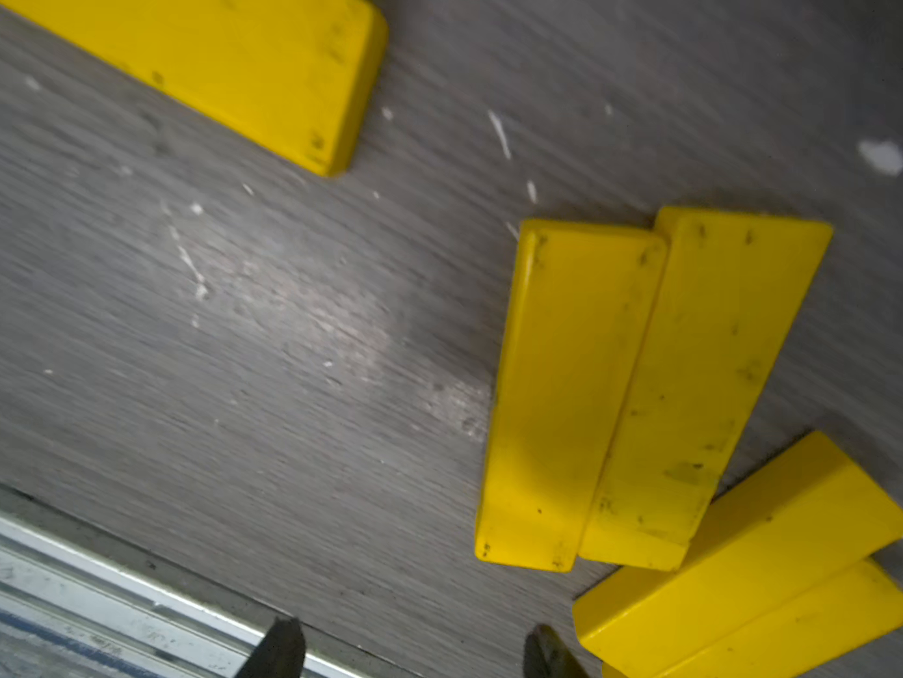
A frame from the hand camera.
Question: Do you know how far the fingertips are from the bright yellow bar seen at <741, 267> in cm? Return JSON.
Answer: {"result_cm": 10.0}

